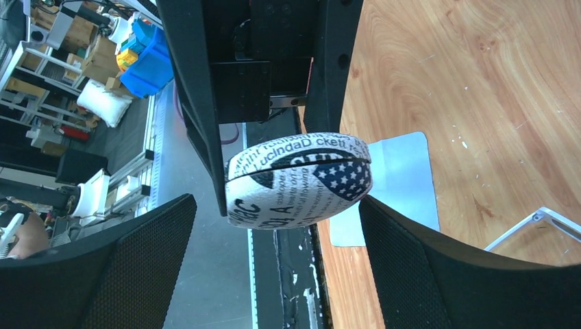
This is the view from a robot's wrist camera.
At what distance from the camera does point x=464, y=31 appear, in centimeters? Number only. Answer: 36.3
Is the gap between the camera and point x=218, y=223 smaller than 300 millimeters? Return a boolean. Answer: false
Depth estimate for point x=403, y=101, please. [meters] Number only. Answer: 0.391
